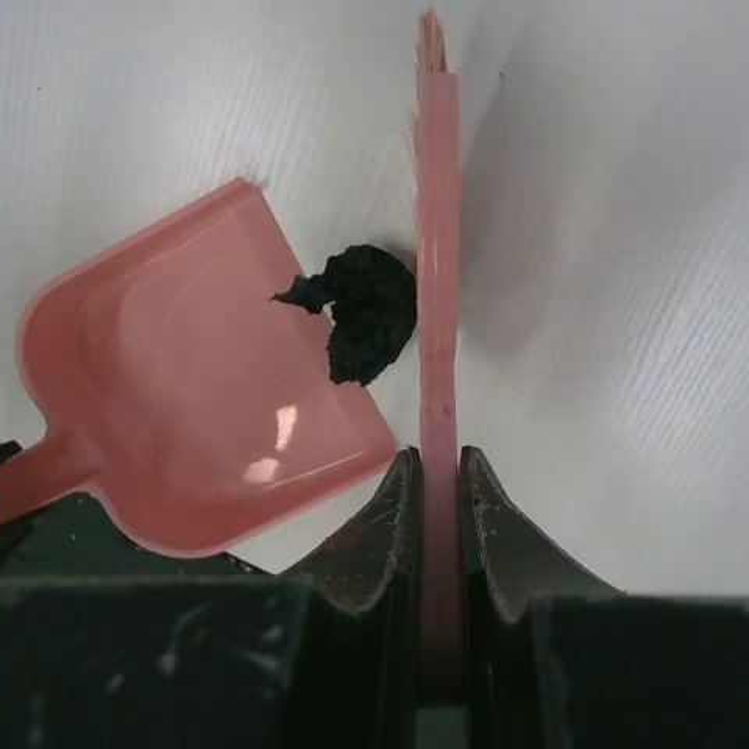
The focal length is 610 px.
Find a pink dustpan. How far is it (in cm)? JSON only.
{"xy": [186, 397], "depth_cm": 29.5}
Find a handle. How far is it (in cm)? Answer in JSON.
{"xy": [50, 468], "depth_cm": 26.7}
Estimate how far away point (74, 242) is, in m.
0.292
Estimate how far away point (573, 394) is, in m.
0.271
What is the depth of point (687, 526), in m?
0.280
